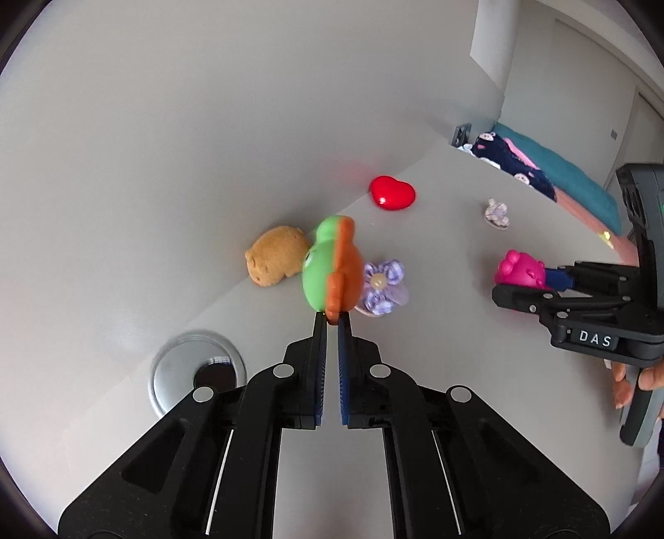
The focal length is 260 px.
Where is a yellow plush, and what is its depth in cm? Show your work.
Location: (275, 257)
Opposite edges: (247, 269), (306, 240)
Apparent size = √((306 − 247)² + (269 − 240)²) = 66 px
Real size ≈ 4.4 cm
Distance = focal length × real size / apparent size = 260 × 4.4 / 66 = 17.3 cm
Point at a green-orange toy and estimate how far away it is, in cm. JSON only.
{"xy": [333, 268], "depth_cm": 10.6}
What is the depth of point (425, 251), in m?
0.220
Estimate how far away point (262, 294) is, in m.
0.173
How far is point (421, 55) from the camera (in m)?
0.204
